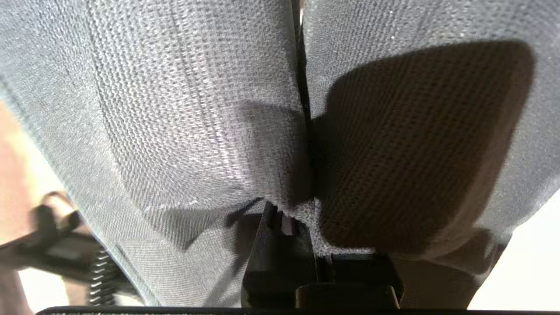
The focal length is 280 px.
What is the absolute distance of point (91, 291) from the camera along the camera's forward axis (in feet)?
0.88

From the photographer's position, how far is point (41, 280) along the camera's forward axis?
32.4 cm

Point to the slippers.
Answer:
[174, 109]

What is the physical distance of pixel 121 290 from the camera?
27.4 centimetres
